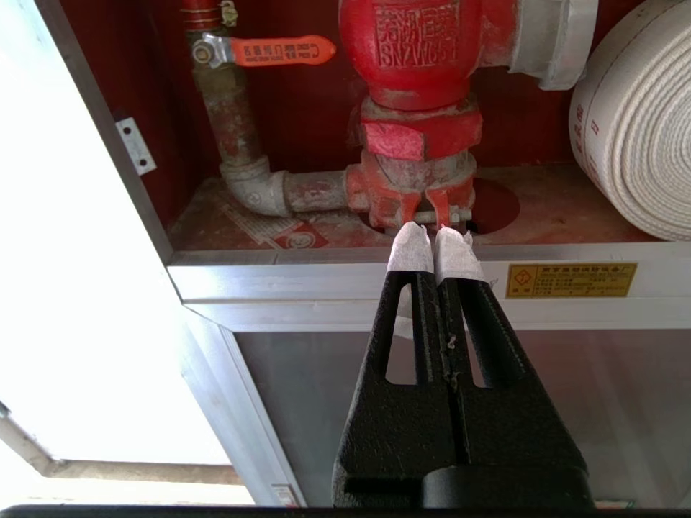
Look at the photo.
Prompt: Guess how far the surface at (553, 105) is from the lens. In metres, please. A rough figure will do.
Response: 0.41

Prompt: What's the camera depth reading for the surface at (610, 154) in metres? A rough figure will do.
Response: 0.31

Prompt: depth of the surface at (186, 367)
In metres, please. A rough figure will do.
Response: 0.47

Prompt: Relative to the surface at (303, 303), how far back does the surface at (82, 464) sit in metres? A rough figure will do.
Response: 0.75

